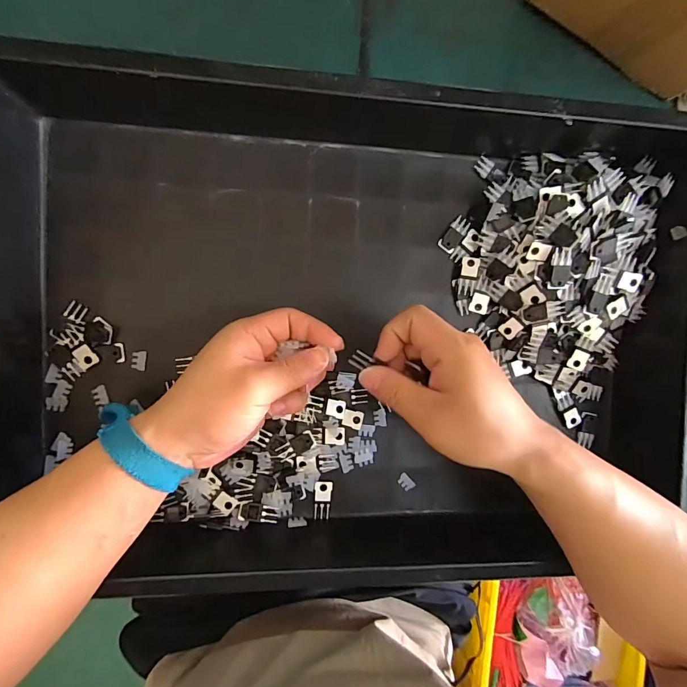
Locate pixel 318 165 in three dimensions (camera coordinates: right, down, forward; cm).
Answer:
(-2.2, -15.5, 34.6)

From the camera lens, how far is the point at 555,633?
1.053 m

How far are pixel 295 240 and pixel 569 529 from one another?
1.006ft

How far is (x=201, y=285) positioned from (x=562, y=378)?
341mm

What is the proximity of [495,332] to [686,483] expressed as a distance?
0.194 m

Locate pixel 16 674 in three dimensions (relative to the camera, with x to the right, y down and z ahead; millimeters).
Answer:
(-186, 189, 220)

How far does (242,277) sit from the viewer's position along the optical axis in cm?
35.0

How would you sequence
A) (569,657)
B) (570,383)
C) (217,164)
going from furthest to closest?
(569,657), (570,383), (217,164)

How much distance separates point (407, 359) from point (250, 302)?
0.505 feet

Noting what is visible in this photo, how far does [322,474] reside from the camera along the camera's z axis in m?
0.356

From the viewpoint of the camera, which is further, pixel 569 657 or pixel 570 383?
pixel 569 657

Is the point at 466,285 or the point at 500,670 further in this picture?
the point at 500,670

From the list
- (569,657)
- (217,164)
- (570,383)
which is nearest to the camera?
(217,164)

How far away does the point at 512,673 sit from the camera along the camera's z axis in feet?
3.525

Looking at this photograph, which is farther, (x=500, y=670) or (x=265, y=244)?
(x=500, y=670)

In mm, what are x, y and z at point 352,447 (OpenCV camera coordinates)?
(8, 94, 361)

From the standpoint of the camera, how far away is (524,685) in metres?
1.081

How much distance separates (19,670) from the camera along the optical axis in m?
0.220

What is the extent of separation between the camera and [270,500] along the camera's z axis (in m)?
0.349

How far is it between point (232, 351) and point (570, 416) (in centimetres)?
32.7

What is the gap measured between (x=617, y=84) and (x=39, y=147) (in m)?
0.519

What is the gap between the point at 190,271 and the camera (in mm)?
336

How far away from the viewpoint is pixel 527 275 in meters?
0.350
